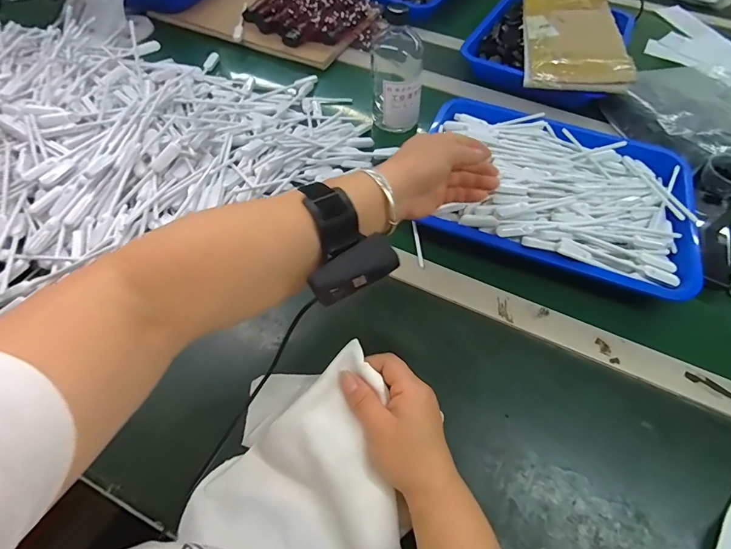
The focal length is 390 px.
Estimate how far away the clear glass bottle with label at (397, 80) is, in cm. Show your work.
Edge pixels: (396, 25), (396, 134)
Actual size ≈ 16.0 cm
Size in the image = 134 - 25 = 109 px
Distance from the camera = focal length * actual size / size in the image = 390 * 16.0 / 109 = 57.2 cm
